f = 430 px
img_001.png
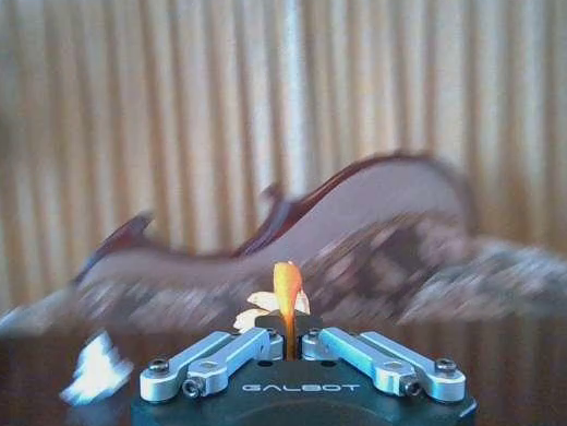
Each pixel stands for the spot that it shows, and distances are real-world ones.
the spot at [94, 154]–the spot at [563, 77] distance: 2.5 m
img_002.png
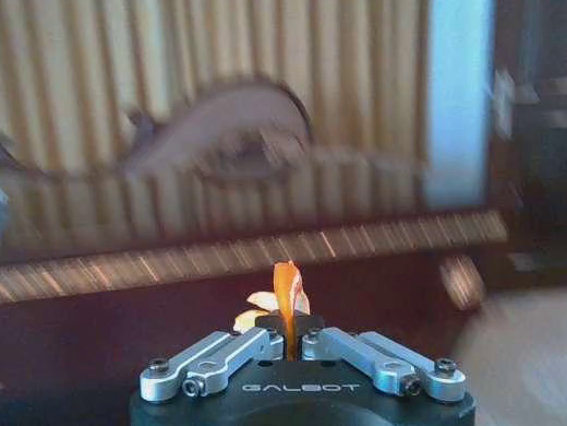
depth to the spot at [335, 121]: 2.7 m
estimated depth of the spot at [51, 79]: 2.2 m
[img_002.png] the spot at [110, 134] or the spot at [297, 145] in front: the spot at [297, 145]
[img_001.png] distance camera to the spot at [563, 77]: 2.2 m
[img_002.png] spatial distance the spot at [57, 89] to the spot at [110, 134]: 0.4 m
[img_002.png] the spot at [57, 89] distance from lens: 2.2 m
